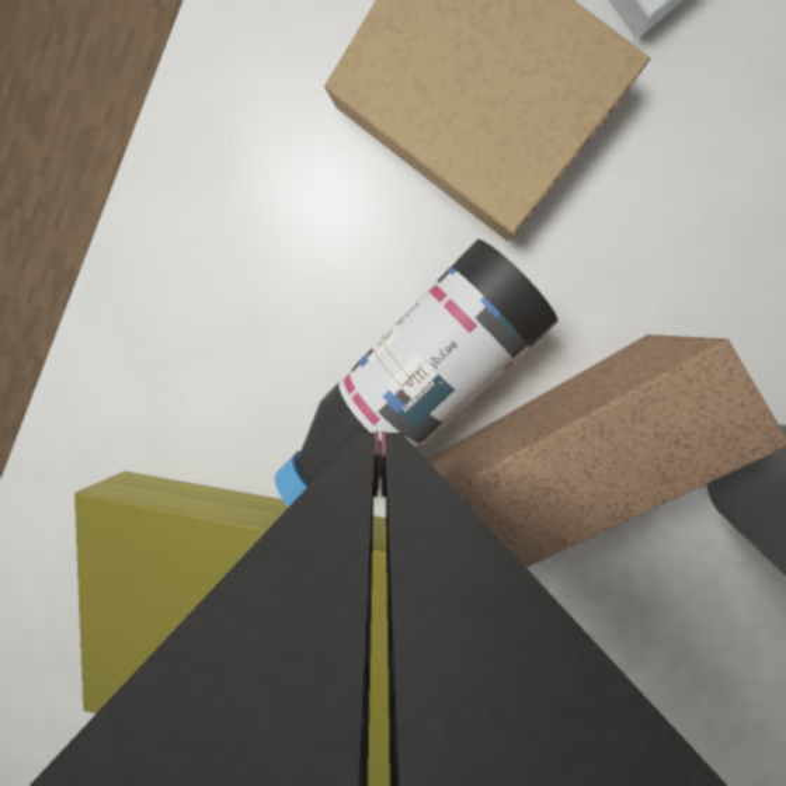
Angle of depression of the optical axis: 77 degrees
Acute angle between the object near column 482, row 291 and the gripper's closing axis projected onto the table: 46 degrees
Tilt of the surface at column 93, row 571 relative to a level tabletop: 0 degrees
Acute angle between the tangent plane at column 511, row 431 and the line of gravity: 0 degrees
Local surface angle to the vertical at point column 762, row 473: 6 degrees
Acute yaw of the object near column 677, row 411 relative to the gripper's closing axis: 34 degrees
